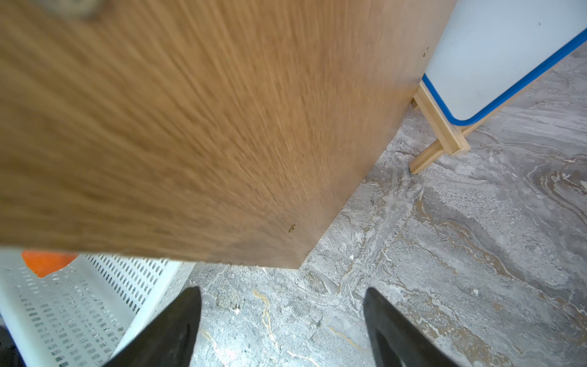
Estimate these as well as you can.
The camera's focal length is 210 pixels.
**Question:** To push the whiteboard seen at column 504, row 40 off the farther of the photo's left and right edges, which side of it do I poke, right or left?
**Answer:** right

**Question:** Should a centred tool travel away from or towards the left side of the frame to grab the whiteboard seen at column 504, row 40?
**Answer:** away from

